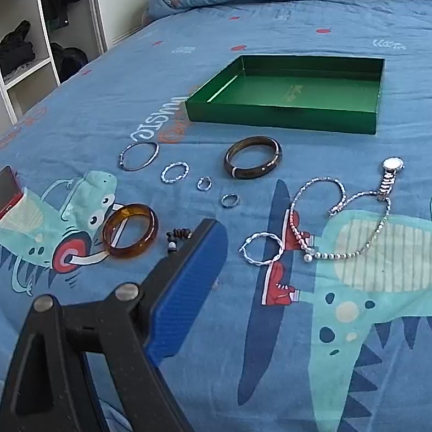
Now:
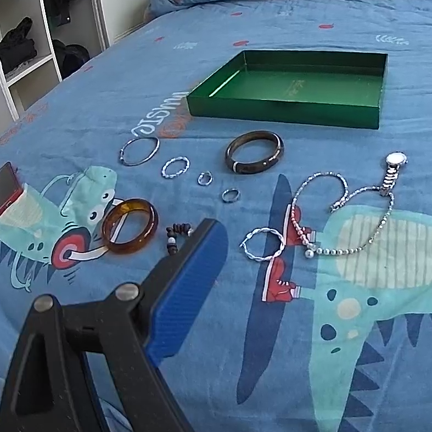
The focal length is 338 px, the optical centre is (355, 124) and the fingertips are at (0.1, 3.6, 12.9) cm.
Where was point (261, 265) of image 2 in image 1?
[260, 269]
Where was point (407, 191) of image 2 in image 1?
[404, 196]
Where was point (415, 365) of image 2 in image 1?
[413, 367]
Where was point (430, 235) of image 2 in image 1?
[426, 240]
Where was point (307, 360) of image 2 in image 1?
[307, 362]
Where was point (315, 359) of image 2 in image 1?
[314, 360]
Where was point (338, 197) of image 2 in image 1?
[336, 202]
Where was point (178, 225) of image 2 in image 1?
[178, 230]
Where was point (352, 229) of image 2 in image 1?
[349, 233]
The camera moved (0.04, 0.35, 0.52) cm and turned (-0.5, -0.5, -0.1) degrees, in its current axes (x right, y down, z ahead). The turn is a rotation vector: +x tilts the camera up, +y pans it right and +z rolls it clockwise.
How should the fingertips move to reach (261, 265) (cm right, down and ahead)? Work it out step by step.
In image 1: (260, 269)
Lens distortion: too large to triangulate
Depth by eye ≈ 27.7 cm
Right of the camera ≈ -8.5 cm
Down from the camera ≈ 12.6 cm
From the fingertips = (right, down, depth) - fingertips = (-8.5, 12.6, 27.7) - (0.1, 3.6, 12.9) = (-8.6, 9.0, 14.8) cm
If I closed now, would that point be between the fingertips? no
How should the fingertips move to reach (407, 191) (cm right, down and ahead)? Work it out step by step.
In image 1: (404, 196)
Lens distortion: small
With the camera's turn undone = (404, 196) rotated by (0.5, 0.5, 0.1) degrees = (407, 193)
Disparity in y = 193 - 191 = 2 px, too small to triangulate
Depth by eye ≈ 35.4 cm
Right of the camera ≈ 5.6 cm
Down from the camera ≈ 7.2 cm
From the fingertips = (right, down, depth) - fingertips = (5.6, 7.2, 35.4) - (0.1, 3.6, 12.9) = (5.5, 3.6, 22.5) cm
If I closed now, would that point be between the fingertips? no
